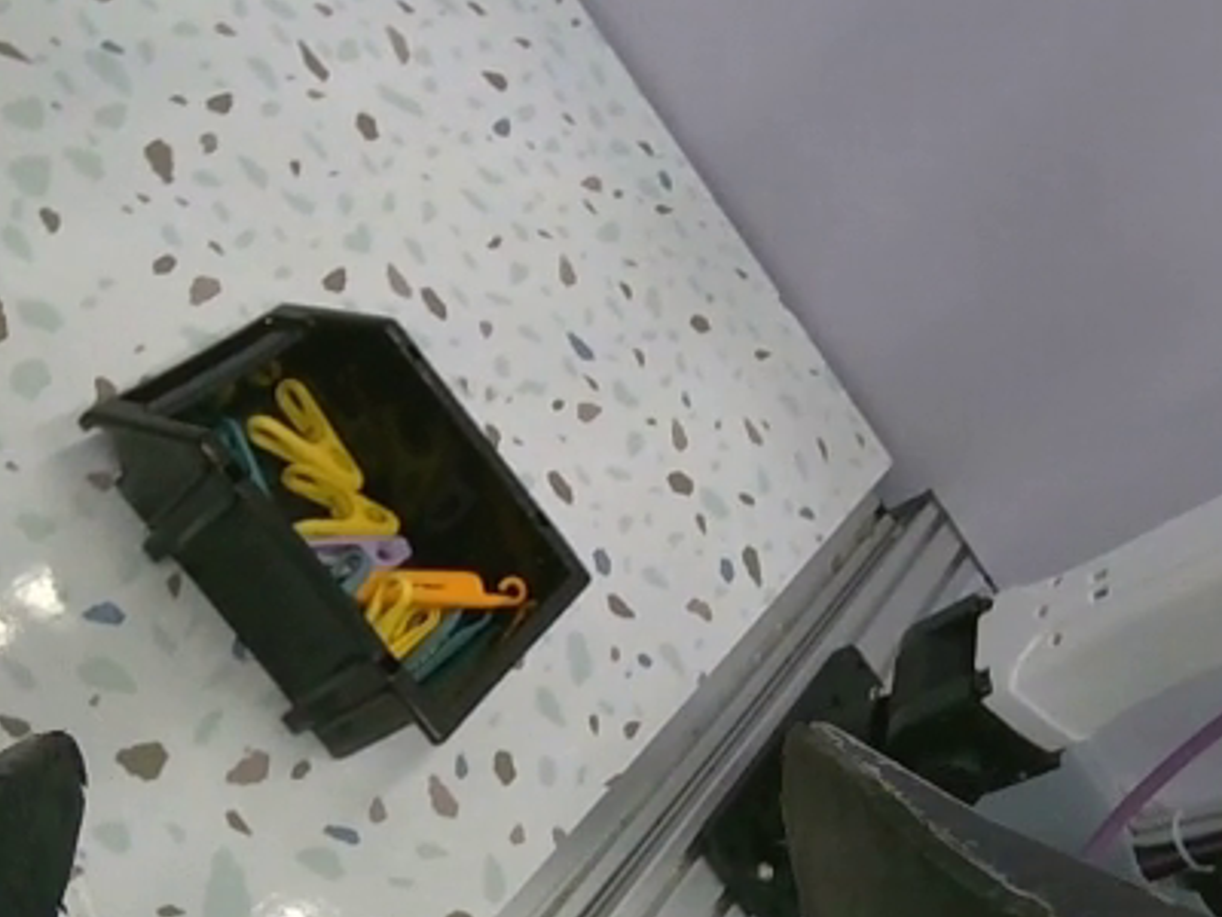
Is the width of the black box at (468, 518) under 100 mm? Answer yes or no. No.
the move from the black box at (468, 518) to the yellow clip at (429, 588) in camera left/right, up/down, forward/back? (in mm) left 16, then down 30, then back 20
